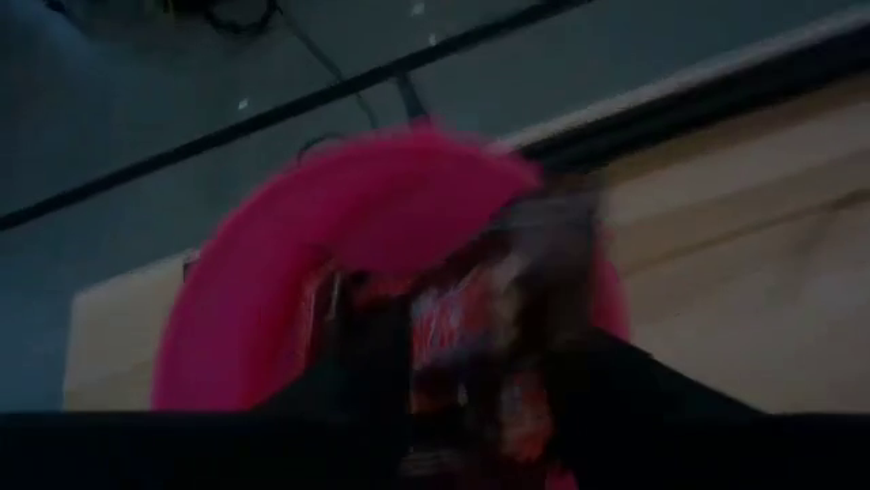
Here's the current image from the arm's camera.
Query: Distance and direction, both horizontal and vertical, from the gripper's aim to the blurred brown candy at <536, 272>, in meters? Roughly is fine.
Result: 0.01 m right, 0.02 m up.
